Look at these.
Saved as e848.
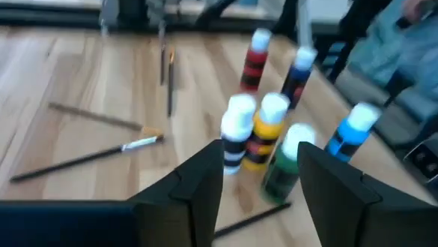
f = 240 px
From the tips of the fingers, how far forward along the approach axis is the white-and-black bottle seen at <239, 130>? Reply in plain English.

The approach depth from the fingertips to the white-and-black bottle seen at <239, 130> is about 0.129 m.

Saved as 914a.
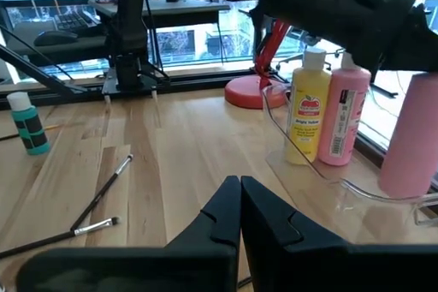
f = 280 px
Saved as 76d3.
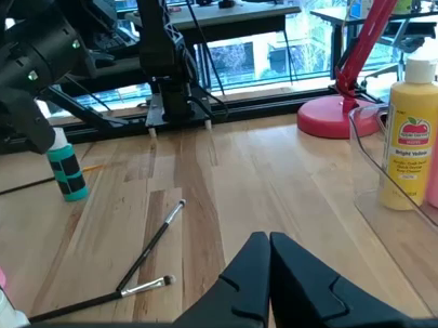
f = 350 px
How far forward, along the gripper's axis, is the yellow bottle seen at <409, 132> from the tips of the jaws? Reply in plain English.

Along where the gripper points, the separation between its tips and the yellow bottle seen at <409, 132> is 0.252 m.

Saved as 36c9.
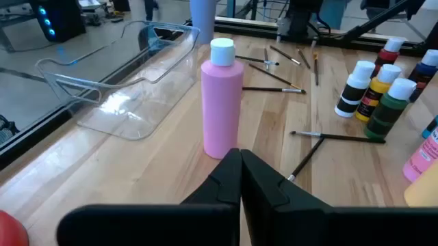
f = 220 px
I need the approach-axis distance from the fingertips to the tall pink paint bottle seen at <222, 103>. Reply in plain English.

The approach-axis offset between the TCP and the tall pink paint bottle seen at <222, 103> is 0.161 m.

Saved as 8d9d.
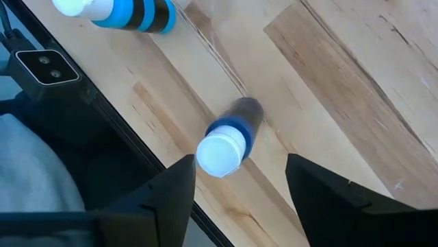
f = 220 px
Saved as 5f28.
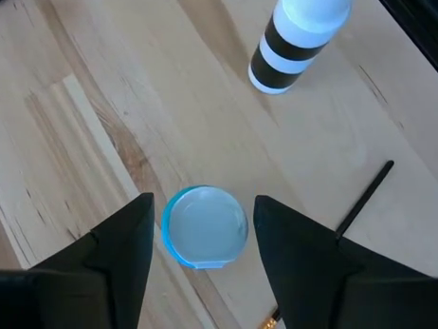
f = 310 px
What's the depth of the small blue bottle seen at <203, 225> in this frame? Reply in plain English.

The scene depth at the small blue bottle seen at <203, 225> is 0.104 m.

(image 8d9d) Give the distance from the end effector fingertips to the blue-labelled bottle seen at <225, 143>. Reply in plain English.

The blue-labelled bottle seen at <225, 143> is located 0.021 m from the end effector's fingertips.

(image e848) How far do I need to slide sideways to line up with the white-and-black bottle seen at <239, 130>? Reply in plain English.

The off-center distance of the white-and-black bottle seen at <239, 130> from the gripper centerline is 0.013 m left.

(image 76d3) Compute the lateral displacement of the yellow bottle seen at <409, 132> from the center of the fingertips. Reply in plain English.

Laterally, the yellow bottle seen at <409, 132> lies away from the gripper tips by 0.160 m right.

